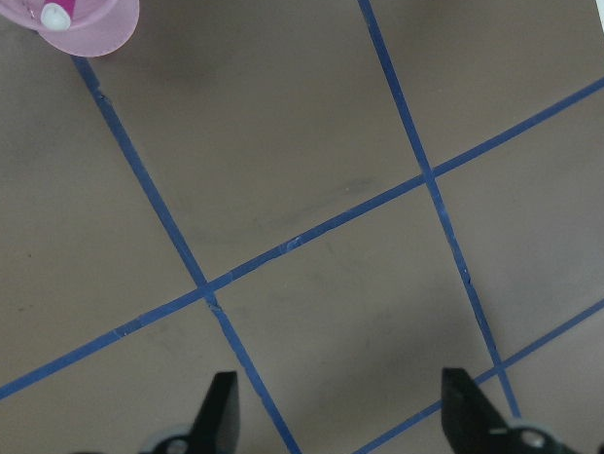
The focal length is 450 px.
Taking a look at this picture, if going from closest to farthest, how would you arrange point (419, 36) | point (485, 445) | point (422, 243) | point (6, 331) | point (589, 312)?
1. point (485, 445)
2. point (6, 331)
3. point (419, 36)
4. point (422, 243)
5. point (589, 312)

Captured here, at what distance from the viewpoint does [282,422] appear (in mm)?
453

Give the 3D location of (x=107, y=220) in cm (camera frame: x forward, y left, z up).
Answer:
(38.2, 16.4, 0.5)

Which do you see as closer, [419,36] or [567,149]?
[419,36]

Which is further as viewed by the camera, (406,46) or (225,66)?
(406,46)

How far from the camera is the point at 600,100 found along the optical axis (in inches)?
18.79

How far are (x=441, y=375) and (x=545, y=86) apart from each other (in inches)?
12.62

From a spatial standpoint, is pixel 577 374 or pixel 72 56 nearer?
pixel 72 56

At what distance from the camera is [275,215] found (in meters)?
0.415

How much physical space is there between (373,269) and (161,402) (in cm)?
23.5

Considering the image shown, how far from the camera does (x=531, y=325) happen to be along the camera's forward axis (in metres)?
0.506

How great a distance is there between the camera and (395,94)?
423 millimetres

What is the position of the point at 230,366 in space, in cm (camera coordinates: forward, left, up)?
(43.0, 6.8, -13.2)

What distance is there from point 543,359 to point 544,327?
4.0cm

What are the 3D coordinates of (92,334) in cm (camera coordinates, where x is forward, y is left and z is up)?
(39.5, 18.2, -9.4)

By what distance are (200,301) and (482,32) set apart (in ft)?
1.208

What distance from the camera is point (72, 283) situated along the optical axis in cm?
38.4

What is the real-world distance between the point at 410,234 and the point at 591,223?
221mm

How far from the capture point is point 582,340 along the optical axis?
0.527 meters

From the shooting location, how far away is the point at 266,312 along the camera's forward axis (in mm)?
429

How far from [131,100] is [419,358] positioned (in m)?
0.373

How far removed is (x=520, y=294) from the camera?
19.49 inches

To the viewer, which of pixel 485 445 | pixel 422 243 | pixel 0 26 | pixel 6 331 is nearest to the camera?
pixel 485 445
